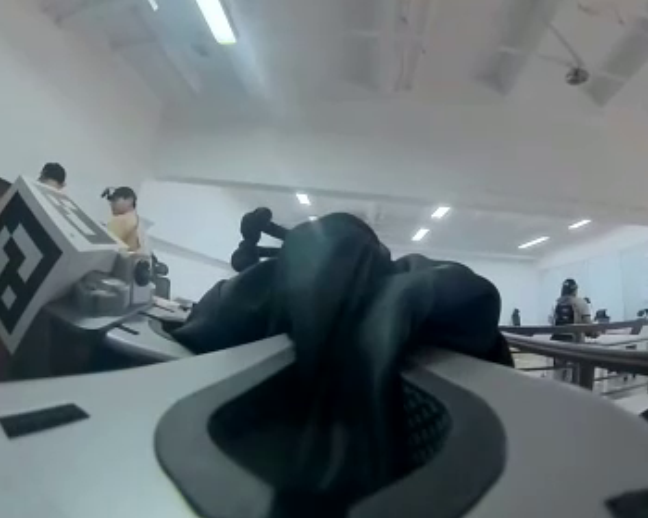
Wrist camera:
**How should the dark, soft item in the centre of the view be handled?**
It should be grasped firmly by a fold of its material and lifted slowly so that it does not snag.

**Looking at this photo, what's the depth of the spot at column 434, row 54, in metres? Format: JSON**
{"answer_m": 2.12}

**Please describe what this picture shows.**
The picture shows a dark, bundled, soft item resting on a pale surface with a dark-rimmed opening, in a bright white room with several people in the background.

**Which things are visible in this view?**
A dark bundled item, a pale surface with a dark-rimmed opening, a block with black-and-white markers, railings, ceiling lights and several people are visible.

